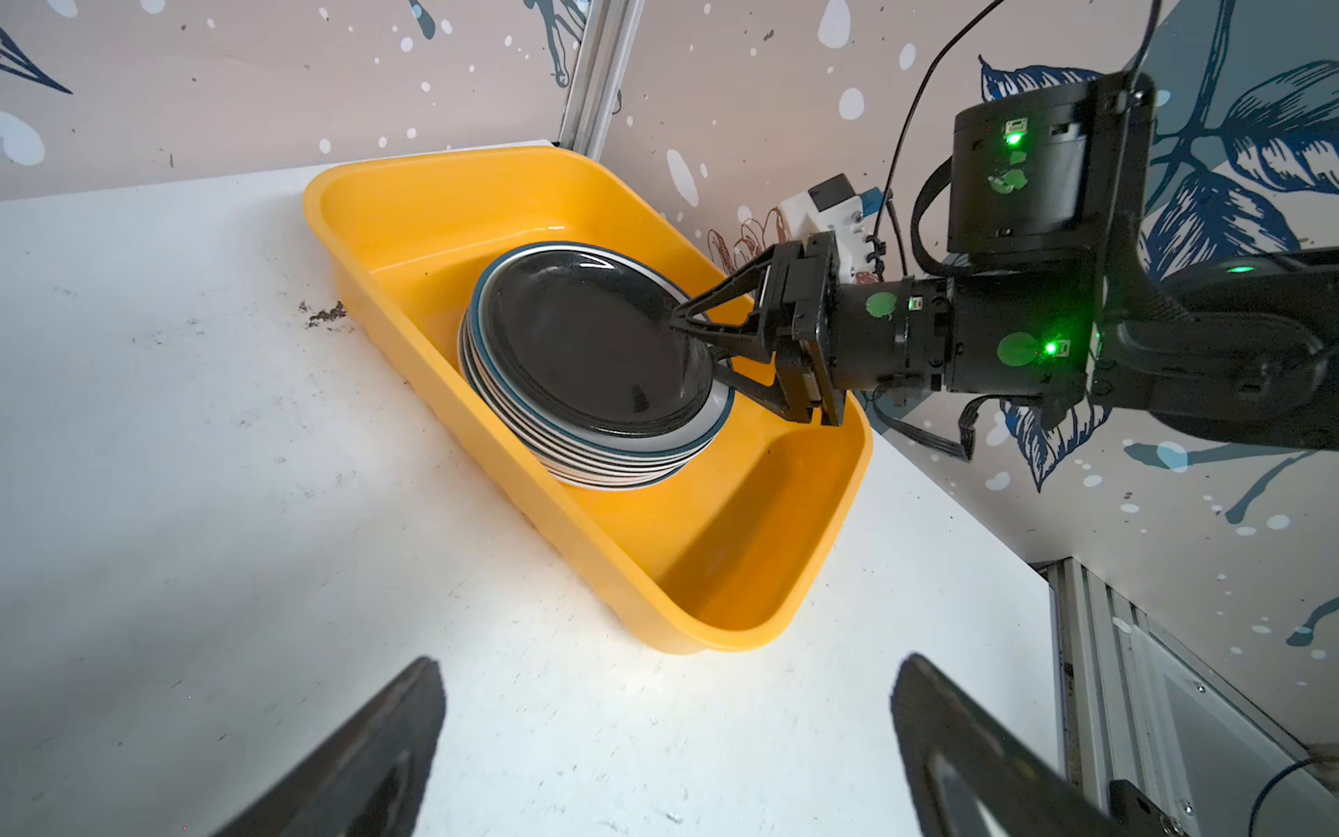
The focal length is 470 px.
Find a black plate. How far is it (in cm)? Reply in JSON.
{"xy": [574, 306], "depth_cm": 32.0}
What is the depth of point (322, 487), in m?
0.245
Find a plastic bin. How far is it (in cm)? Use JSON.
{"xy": [699, 553], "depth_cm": 31.5}
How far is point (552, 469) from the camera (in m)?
0.273
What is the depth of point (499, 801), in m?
0.202
